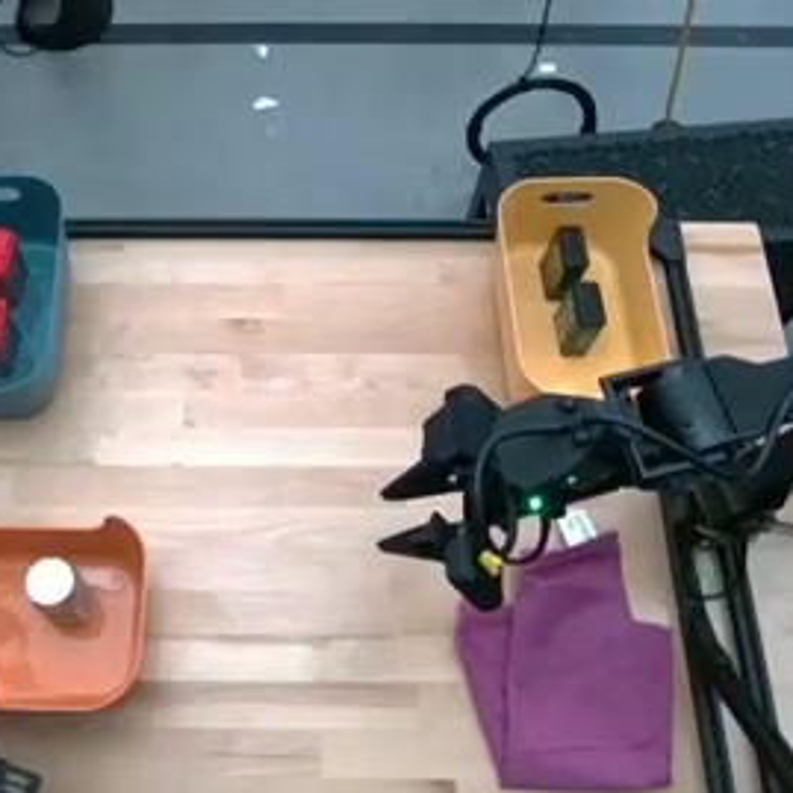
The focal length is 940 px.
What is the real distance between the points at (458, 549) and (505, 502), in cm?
5.8
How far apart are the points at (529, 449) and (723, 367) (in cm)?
15.2
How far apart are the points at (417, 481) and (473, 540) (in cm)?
11.2
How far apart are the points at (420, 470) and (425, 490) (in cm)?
2.6
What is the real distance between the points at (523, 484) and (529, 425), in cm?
8.8
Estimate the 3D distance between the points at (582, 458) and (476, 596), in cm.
14.1
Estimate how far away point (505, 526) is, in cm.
71.5
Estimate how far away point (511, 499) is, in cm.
68.7
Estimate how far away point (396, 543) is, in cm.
74.1
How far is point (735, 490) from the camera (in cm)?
87.7
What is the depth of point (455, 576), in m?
0.652
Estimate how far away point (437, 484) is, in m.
0.773
